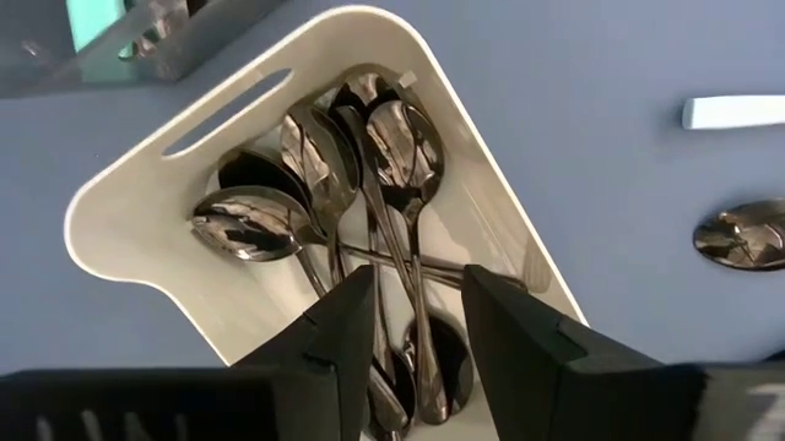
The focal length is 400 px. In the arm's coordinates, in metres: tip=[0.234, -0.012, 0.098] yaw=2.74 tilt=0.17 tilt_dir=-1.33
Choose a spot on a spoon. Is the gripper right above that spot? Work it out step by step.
Spoon: pixel (740, 237)
Spot straight below the gripper: (432, 214)
Offset right in the picture: about 0.157 m
Offset up in the picture: about -0.011 m
Picture right, in the arm's axes = (cos(yaw), sin(yaw)) = (cos(2.74), sin(2.74)) = (-0.920, 0.391)
Picture up, in the arm's axes = (-sin(yaw), cos(yaw)) = (-0.391, -0.920)
Move = offset right * picture right + offset up * picture up = 0.157 * (-0.920, 0.391) + (-0.011) * (-0.391, -0.920) = (-0.140, 0.072) m
Goal = tip + move = (0.234, -0.012) + (-0.140, 0.072) = (0.094, 0.060) m
Distance to move = sqrt((-0.140)^2 + 0.072^2) = 0.157 m
Lined up (within 0.02 m)? 0.157 >= 0.02, so no
